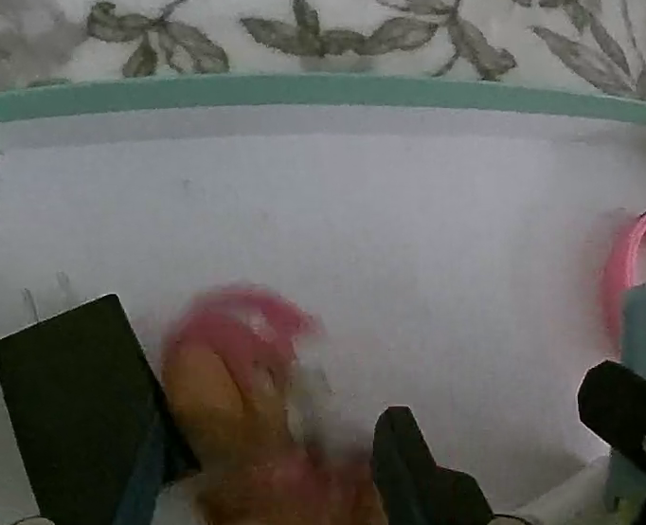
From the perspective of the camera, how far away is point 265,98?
0.586 ft

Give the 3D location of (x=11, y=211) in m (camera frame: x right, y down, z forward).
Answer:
(-0.097, -0.016, 0.165)

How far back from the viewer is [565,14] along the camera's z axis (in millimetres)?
258

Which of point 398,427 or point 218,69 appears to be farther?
point 218,69

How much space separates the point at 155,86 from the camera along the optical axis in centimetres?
16.3

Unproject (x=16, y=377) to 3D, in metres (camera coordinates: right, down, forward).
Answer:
(-0.074, 0.028, 0.127)

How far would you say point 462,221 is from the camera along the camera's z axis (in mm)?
199

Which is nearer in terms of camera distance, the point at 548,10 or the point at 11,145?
the point at 11,145

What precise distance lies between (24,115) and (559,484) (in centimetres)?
20.7

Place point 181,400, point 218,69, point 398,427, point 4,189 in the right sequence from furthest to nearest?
point 218,69, point 4,189, point 181,400, point 398,427

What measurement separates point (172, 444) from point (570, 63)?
0.774 feet

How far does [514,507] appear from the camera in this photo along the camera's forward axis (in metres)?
0.17

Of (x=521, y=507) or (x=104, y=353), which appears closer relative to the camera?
(x=104, y=353)

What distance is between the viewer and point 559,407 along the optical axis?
0.18 metres

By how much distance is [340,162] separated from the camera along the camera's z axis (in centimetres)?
19.5

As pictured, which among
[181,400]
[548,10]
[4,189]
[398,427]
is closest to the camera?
[398,427]

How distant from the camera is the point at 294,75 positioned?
0.17m

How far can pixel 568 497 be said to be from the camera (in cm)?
15.7

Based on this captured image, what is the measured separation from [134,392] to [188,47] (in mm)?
132

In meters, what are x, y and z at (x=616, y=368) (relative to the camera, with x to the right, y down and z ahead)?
(0.077, 0.027, 0.138)

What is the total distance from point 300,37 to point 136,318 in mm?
124

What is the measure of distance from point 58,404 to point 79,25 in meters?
0.14

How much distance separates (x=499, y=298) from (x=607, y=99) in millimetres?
92
